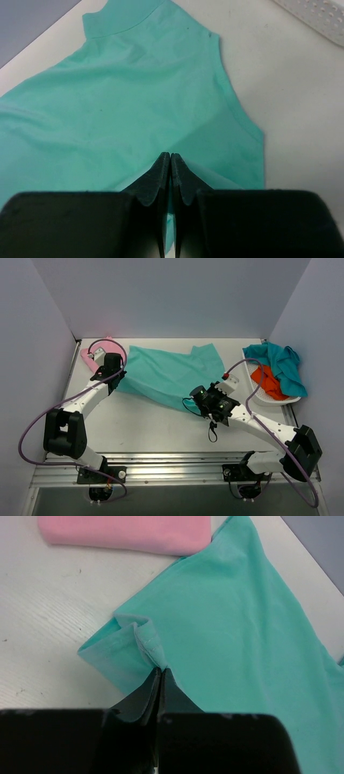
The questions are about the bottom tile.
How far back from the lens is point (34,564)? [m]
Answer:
0.23 meters
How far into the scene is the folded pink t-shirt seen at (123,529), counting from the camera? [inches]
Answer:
10 inches
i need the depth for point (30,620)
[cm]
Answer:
23 centimeters
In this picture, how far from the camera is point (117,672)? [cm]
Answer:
25 centimeters
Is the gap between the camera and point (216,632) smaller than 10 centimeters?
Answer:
No
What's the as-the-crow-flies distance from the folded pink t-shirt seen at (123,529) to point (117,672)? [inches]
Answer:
7 inches
